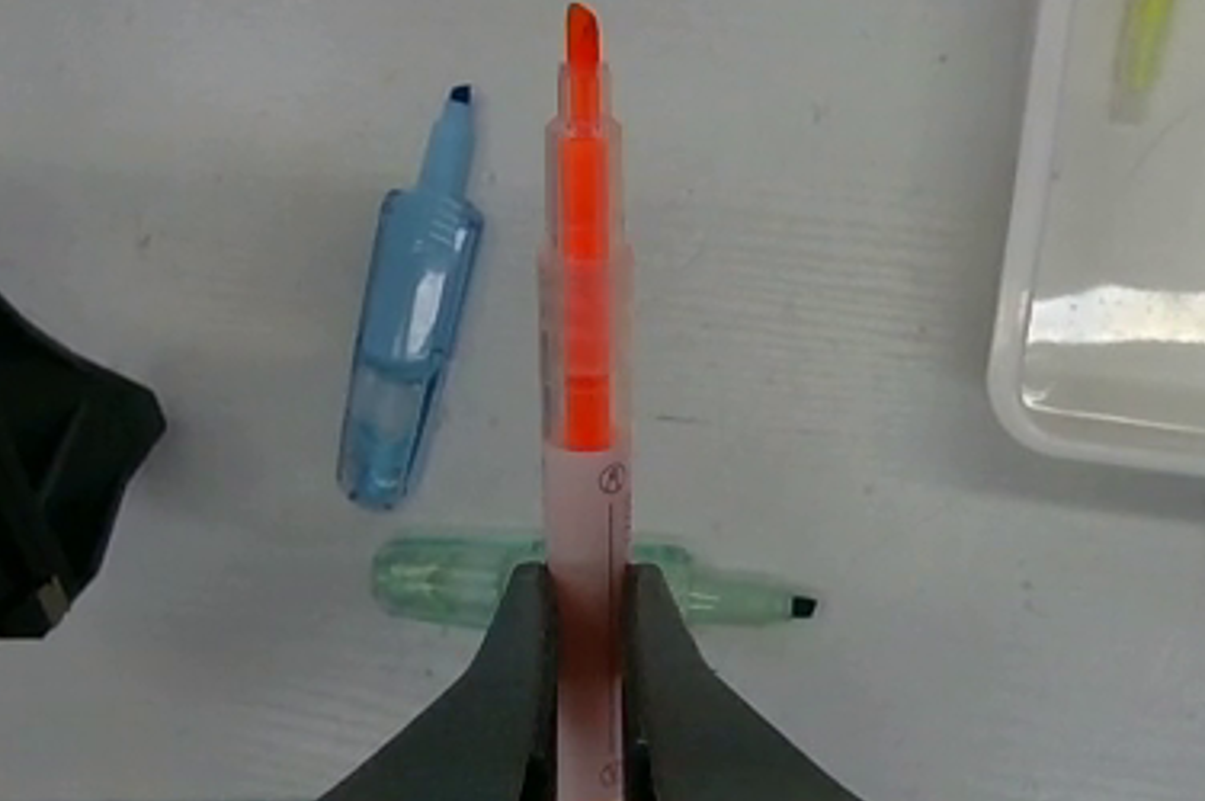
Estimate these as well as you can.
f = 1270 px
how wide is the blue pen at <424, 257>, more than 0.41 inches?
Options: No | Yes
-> Yes
